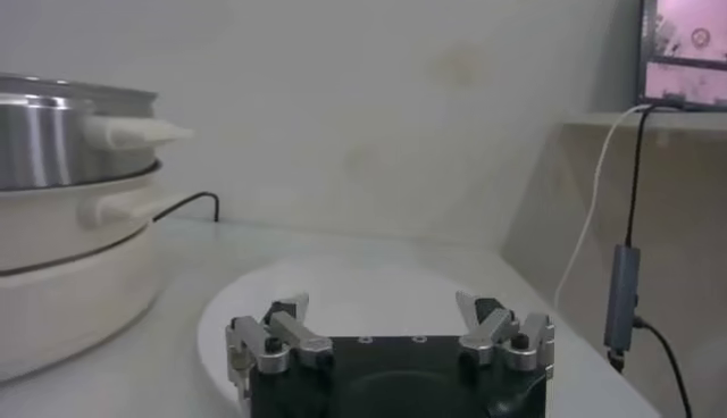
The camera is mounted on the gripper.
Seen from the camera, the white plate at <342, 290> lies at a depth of 47 cm.
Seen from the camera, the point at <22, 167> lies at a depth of 25 cm.
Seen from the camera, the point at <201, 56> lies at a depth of 64 cm.
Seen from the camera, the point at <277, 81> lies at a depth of 65 cm.
